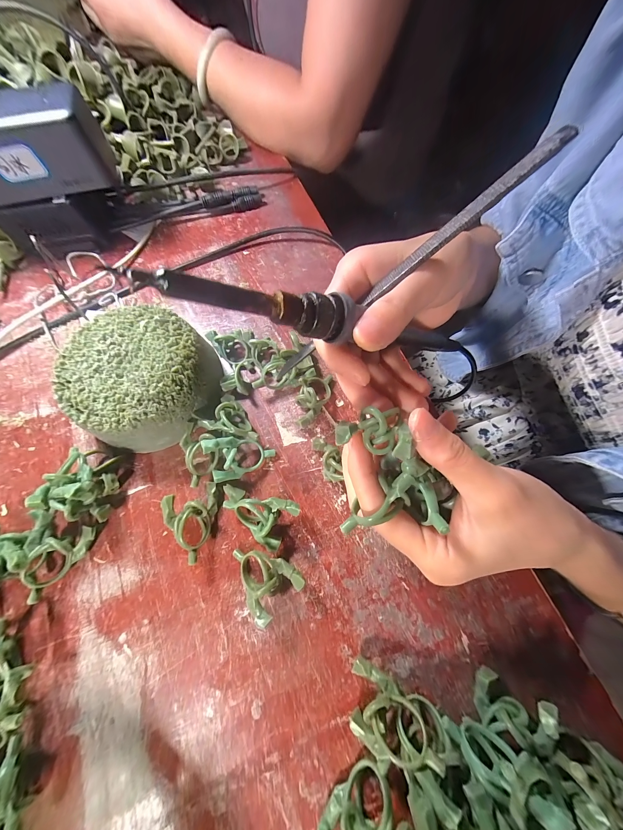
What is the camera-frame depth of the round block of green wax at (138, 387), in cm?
20.4
